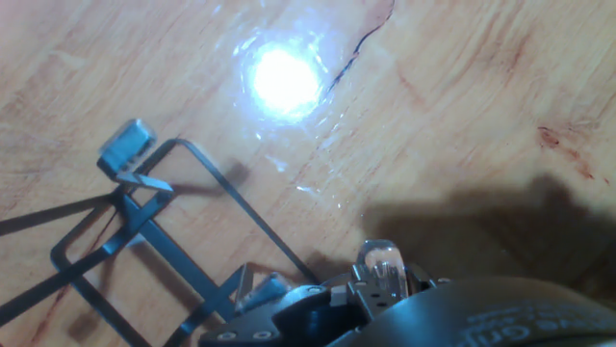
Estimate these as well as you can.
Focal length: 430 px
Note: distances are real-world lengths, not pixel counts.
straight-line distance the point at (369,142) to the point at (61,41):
22.2cm
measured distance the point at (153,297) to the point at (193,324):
3.5cm
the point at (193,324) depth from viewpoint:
31.1cm
